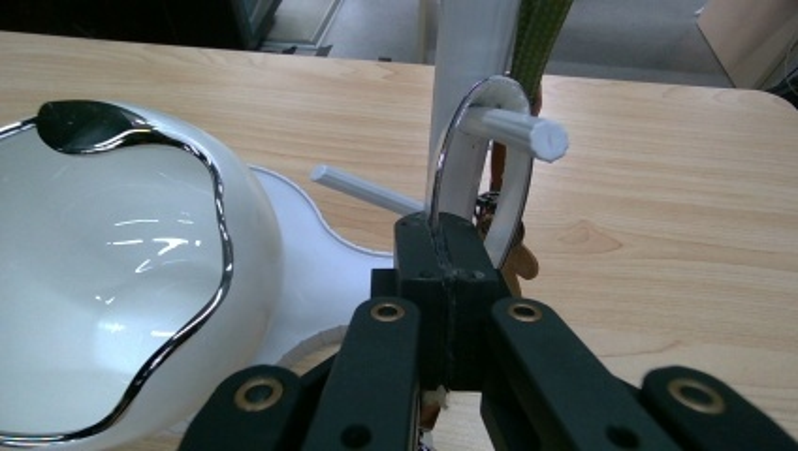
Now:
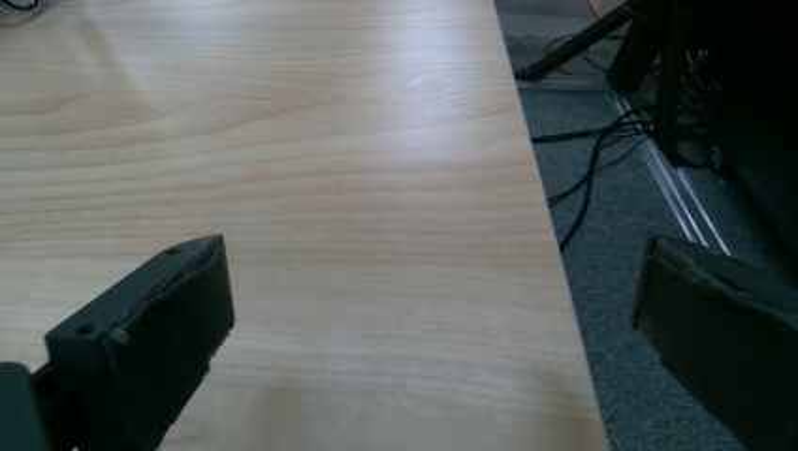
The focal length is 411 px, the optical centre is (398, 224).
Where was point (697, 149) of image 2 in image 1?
out of view
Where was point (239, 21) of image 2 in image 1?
hidden
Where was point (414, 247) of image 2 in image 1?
out of view
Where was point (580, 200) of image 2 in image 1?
hidden
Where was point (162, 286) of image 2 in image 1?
on the gripper
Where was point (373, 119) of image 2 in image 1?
out of view
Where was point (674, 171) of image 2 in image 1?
out of view
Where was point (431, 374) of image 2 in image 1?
out of view
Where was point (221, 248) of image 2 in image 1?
on the gripper
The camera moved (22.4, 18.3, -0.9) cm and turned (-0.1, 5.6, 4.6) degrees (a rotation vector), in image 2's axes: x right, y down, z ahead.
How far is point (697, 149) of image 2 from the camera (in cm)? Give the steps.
Match in image 1: out of view, so can't triangulate
Depth by eye: about 114.7 cm
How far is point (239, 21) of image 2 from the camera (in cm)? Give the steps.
Match in image 1: hidden, so can't triangulate
Depth by eye: about 22.7 cm
